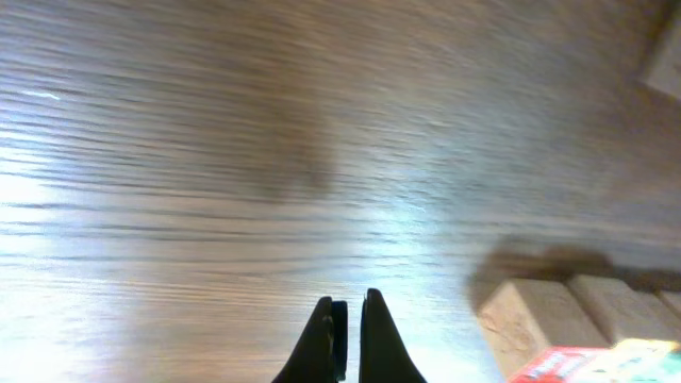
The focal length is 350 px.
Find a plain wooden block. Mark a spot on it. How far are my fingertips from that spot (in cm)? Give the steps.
Where the fingertips would meet: at (337, 314), depth ≈ 9.5 cm
Plain wooden block: at (533, 318), depth ≈ 13.2 cm
Ahead = object depth − fingertip depth = 13.2 − 9.5 = 3.7 cm
Right of the fingertips ≈ 7.5 cm
Down from the fingertips ≈ 1.5 cm
Straight-line distance = √(ahead² + right² + down²) = √(3.7² + 7.5² + 1.5²) = 8.5 cm
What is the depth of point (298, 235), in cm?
11.2
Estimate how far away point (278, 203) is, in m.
0.103
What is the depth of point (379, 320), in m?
0.078
